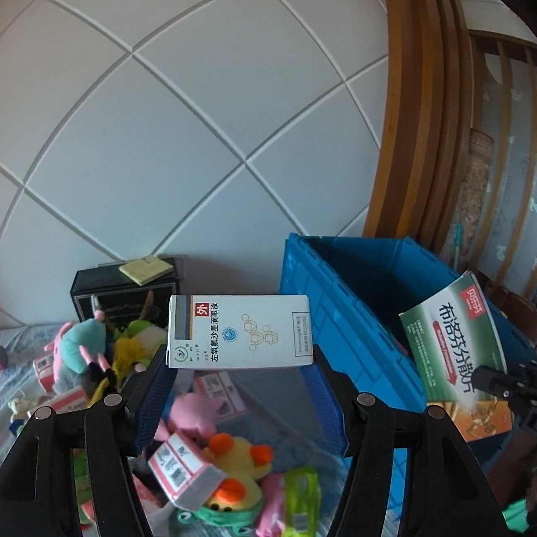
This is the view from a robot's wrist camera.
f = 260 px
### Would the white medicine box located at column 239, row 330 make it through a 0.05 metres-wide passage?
Yep

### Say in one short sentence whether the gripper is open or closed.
The gripper is partly open, with its jaws apart around an object.

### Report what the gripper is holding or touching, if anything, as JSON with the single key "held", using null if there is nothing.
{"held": "white medicine box"}

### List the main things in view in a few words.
Small boxes, plush toys, blue crate, yellow notepad, black box, tiled wall

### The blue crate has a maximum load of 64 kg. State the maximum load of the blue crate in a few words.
64 kg

